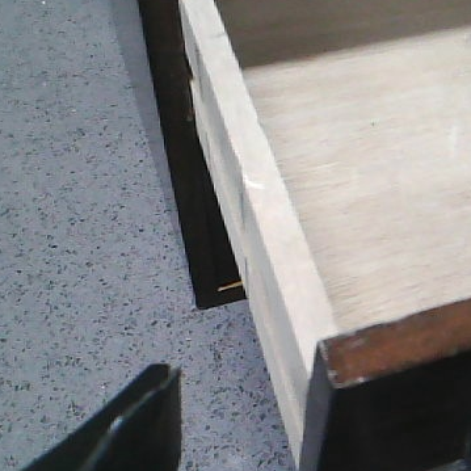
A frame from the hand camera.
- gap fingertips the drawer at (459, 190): 135 mm
